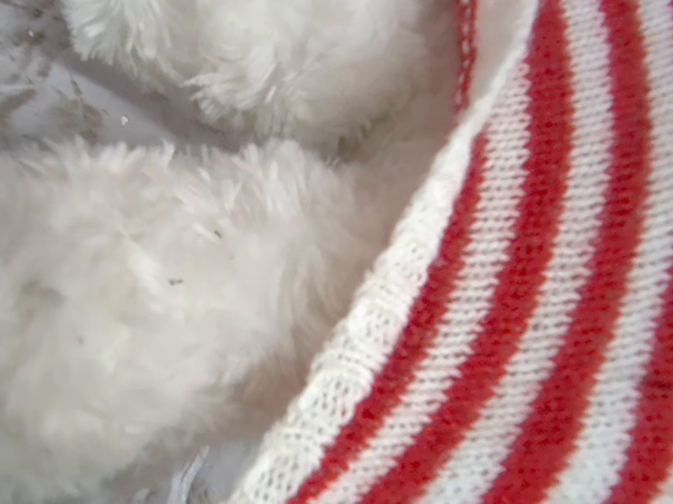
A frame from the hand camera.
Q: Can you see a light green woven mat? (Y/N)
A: N
Q: Work out how far the sweater @ (586,241) is from point (146,492). Give it in cm.
A: 11.5
